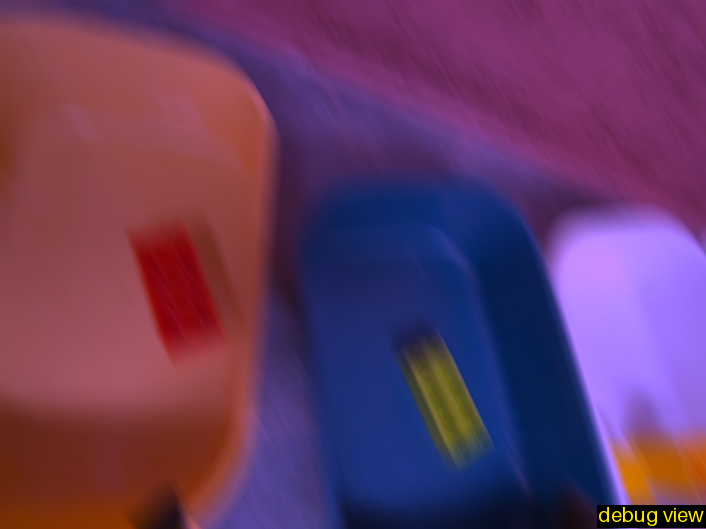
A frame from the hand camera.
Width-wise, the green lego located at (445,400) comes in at 3.5 centimeters.
